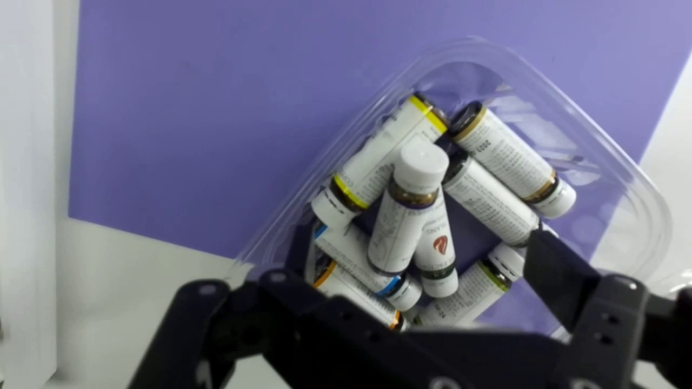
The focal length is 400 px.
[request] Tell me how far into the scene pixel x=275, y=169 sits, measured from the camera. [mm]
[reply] approx. 241 mm
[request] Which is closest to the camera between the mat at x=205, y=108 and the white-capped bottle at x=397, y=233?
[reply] the white-capped bottle
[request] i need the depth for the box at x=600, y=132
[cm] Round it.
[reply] approx. 17 cm
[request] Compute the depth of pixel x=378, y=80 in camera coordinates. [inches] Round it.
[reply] approx. 9 in
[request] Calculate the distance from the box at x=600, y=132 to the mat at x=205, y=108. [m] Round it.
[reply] approx. 0.20 m
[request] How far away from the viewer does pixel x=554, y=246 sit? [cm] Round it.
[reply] approx. 14 cm
